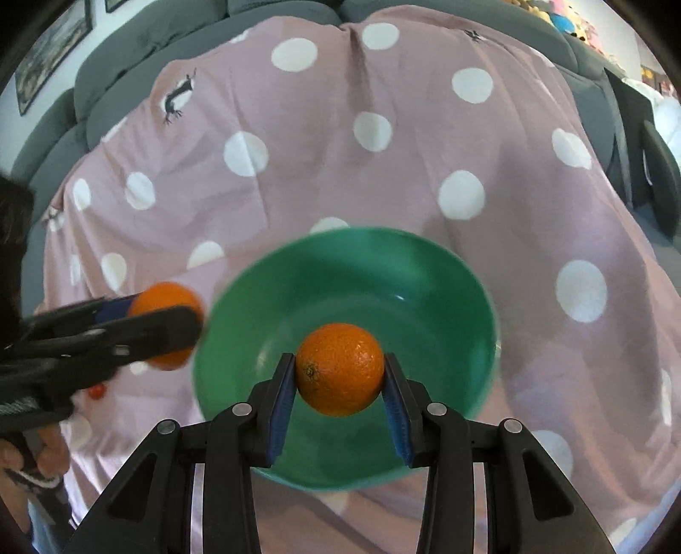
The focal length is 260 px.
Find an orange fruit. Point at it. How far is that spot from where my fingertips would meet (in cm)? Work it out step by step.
Where the fingertips would meet: pixel (342, 363), depth ≈ 12.9 cm
Orange fruit: pixel (339, 360), depth ≈ 10.0 cm
Ahead = object depth - fingertip depth = 10.0 - 12.9 = -2.9 cm
Right of the fingertips ≈ -0.1 cm
Down from the fingertips ≈ -0.9 cm
Straight-line distance = √(ahead² + right² + down²) = √((-2.9)² + (-0.1)² + (-0.9)²) = 3.0 cm
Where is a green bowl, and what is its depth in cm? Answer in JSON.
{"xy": [393, 283], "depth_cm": 24.1}
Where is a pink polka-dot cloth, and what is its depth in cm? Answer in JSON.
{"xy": [415, 120], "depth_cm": 32.0}
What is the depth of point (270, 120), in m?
0.311
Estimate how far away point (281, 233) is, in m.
0.393
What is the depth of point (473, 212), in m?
0.289
